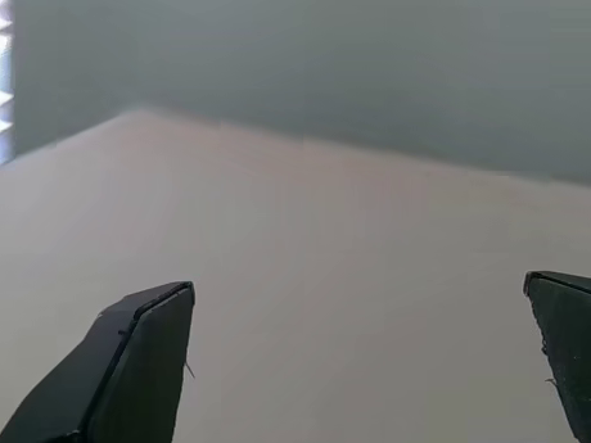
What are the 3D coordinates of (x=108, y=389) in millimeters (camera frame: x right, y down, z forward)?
(-24, 22, 65)

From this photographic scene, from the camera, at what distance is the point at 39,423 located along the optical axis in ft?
0.20

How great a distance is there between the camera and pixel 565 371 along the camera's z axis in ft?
0.29

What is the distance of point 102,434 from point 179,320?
0.04 metres

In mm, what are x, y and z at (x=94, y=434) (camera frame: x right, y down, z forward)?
(-24, 25, 60)

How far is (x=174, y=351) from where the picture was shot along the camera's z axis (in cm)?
9.2

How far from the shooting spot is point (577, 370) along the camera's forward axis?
0.09m

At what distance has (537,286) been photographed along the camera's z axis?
101mm

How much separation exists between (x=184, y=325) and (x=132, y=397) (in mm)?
31

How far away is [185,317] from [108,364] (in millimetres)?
34

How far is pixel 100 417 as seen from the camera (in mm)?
61

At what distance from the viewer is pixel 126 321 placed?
7.8 cm

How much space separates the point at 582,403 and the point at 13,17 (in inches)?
43.94

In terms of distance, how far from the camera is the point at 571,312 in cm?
8.8

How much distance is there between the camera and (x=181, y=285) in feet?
0.34

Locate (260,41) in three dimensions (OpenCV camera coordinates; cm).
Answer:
(-5.7, -29.2, 83.1)

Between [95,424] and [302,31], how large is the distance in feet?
2.69
